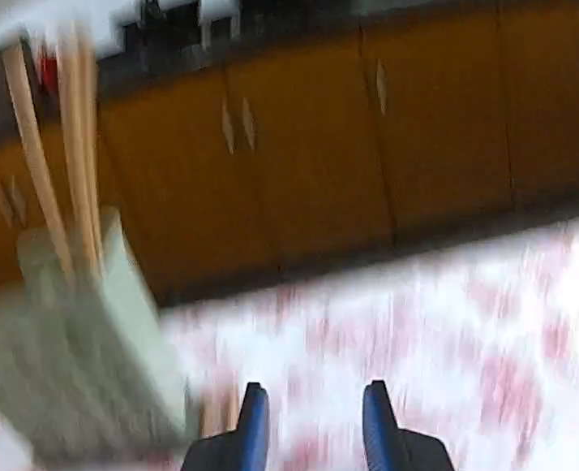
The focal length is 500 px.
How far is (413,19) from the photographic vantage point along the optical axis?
128.0cm

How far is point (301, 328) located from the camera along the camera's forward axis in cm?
39.2

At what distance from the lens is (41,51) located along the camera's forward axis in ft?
5.65

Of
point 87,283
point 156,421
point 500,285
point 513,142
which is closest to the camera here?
point 87,283

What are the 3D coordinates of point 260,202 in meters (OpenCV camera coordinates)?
(-0.087, -0.100, 1.508)

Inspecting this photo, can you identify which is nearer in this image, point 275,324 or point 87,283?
point 87,283

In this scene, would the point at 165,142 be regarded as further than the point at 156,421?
Yes

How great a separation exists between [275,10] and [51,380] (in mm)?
1484

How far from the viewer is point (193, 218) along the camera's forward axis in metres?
1.51

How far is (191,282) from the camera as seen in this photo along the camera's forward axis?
1.62 m

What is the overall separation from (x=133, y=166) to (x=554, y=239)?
1248 mm

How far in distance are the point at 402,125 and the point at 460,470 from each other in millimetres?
1284

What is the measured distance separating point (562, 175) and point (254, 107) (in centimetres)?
104.0

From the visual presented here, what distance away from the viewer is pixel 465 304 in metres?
0.37

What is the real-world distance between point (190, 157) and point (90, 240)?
4.088ft

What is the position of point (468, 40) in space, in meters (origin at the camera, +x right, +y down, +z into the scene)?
(0.509, -0.577, 1.308)

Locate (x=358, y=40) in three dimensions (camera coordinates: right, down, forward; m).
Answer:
(0.184, -0.544, 1.303)

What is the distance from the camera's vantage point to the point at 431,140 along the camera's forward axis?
1.44 meters

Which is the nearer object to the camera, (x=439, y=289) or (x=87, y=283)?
(x=87, y=283)

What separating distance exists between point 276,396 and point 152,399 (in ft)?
0.30

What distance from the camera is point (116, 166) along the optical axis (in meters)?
1.42

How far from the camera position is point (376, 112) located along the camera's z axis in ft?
4.59

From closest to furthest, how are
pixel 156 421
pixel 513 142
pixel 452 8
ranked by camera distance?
pixel 156 421 → pixel 452 8 → pixel 513 142
